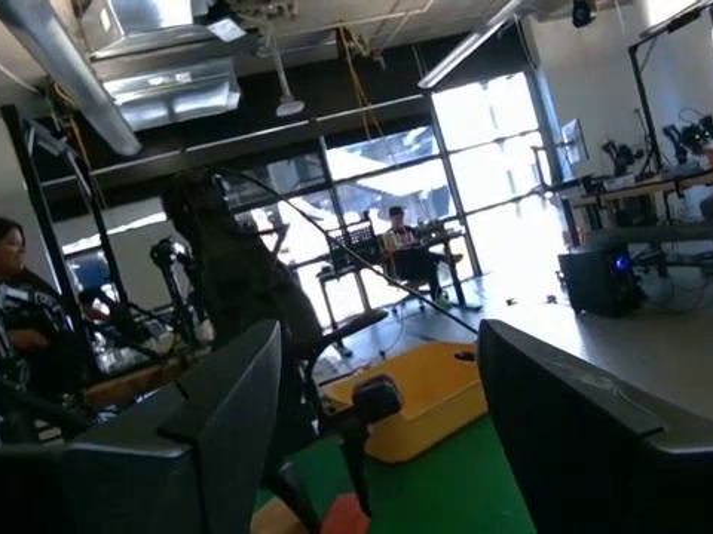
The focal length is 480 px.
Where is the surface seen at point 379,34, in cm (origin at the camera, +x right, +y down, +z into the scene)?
(20.1, -204.1, 419.4)

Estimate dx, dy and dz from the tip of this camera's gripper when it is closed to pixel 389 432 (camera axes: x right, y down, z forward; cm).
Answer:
(2.9, 16.9, 43.5)

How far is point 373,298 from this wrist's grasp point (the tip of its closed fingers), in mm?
4108

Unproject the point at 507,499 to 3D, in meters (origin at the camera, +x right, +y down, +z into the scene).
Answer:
(0.137, 0.211, 0.441)

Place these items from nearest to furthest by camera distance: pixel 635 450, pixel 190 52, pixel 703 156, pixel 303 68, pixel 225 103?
1. pixel 635 450
2. pixel 703 156
3. pixel 190 52
4. pixel 225 103
5. pixel 303 68

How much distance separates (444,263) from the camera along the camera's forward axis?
4265 millimetres

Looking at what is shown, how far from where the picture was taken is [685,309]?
3.020m

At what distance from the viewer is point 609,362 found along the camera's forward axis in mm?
2603

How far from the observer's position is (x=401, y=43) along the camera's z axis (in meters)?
4.468

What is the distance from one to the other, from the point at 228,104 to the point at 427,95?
1.893 meters

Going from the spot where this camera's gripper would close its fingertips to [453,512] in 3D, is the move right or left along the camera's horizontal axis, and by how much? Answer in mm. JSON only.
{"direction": "right", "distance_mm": 81}

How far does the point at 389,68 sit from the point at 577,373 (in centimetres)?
488.3

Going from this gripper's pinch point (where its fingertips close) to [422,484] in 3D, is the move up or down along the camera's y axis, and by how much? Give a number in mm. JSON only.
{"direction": "down", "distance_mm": 210}

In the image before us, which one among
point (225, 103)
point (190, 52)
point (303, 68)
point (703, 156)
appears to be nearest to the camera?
point (703, 156)

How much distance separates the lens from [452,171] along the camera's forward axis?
468.5 centimetres

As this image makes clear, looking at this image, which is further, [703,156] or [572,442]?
[703,156]

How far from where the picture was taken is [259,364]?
0.281 feet

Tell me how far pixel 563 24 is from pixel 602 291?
2850mm

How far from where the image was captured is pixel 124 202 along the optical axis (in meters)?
3.845

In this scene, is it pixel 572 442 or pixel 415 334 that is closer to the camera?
pixel 572 442

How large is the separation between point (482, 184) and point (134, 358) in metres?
3.760

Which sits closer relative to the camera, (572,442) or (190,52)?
(572,442)

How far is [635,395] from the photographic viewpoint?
0.231 ft

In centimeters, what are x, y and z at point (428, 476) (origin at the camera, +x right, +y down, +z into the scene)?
(7.6, 22.3, 51.5)

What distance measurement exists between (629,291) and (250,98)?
132.59 inches

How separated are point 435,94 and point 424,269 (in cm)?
176.3

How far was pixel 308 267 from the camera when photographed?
160.09 inches
